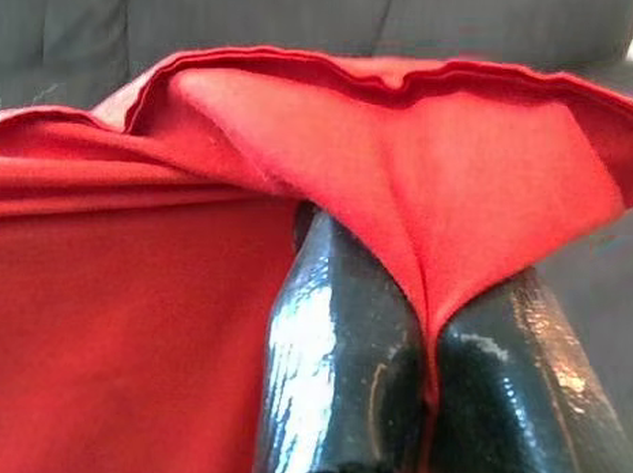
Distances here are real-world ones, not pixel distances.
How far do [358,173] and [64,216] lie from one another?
0.067 metres

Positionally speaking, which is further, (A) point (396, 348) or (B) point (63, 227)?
(B) point (63, 227)

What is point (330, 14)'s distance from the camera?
68.8cm

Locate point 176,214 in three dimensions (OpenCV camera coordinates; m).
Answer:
(-0.026, -0.004, 0.104)

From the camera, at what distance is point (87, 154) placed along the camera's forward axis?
9.8 cm

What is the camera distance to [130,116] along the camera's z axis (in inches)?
3.63

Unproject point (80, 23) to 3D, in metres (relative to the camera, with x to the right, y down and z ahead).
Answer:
(-0.362, -0.327, 0.834)

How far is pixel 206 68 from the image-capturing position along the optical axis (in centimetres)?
8.4

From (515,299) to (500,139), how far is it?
0.072ft

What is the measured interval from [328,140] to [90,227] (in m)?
0.060

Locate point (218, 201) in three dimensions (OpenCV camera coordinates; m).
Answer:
(-0.018, -0.006, 0.102)

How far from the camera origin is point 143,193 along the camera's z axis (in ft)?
0.328

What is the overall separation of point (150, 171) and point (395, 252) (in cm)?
5.3

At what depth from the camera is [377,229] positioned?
2.39 inches

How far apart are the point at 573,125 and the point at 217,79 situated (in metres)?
0.049

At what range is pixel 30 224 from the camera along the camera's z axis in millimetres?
105

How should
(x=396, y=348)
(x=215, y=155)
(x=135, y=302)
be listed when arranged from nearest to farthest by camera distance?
(x=396, y=348)
(x=215, y=155)
(x=135, y=302)

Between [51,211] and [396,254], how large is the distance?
7.2cm

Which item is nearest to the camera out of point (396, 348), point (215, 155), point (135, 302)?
point (396, 348)

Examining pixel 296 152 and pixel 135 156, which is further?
pixel 135 156

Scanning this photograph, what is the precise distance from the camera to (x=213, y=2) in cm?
74.8

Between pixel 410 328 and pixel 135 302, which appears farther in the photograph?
pixel 135 302

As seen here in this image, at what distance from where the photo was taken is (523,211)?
0.062m
